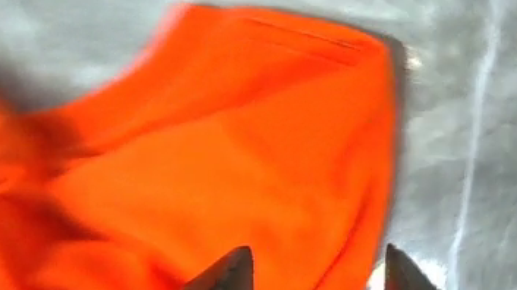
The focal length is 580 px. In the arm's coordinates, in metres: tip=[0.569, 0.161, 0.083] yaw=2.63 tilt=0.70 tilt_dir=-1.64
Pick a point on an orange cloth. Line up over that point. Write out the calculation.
Orange cloth: pixel (63, 218)
Going straight down, the gripper lands at: (374, 209)
Gap right in the picture ≈ -0.129 m
Gap up in the picture ≈ -0.014 m
Picture right, in the arm's axes = (cos(yaw), sin(yaw)) = (cos(2.63), sin(2.63)) = (-0.872, 0.490)
Picture up, in the arm's axes = (-sin(yaw), cos(yaw)) = (-0.490, -0.872)
Move = gap right × picture right + gap up × picture up = -0.129 × (-0.872, 0.490) + (-0.014) × (-0.490, -0.872) = (0.119, -0.051) m
Goal = tip + move = (0.569, 0.161) + (0.119, -0.051) = (0.688, 0.110) m
Distance to move = √(0.119² + (-0.051)²) = 0.129 m
Lined up before the move (within 0.02 m)? 0.129 ≥ 0.02, so no
